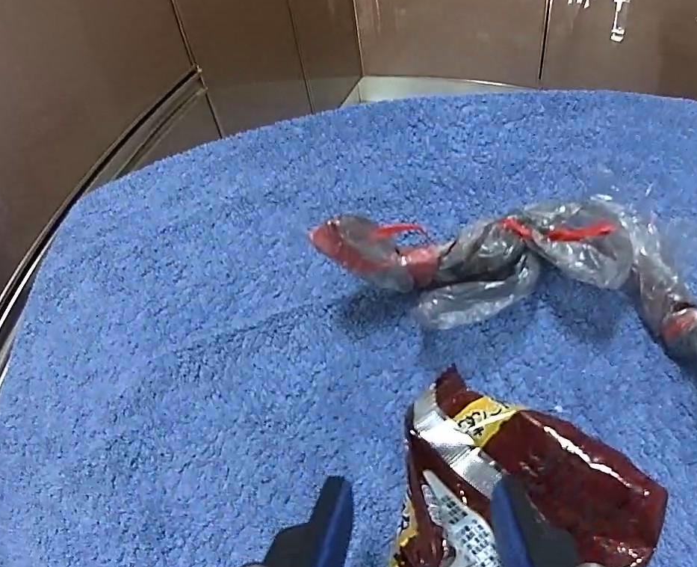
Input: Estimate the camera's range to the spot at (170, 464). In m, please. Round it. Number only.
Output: 0.17
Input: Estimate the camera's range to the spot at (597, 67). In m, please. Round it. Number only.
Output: 0.89
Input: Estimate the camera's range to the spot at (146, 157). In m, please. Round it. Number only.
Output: 0.50
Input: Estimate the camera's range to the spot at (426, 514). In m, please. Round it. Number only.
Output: 0.12
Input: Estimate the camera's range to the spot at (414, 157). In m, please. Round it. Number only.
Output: 0.26
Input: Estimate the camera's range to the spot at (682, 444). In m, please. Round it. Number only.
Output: 0.14
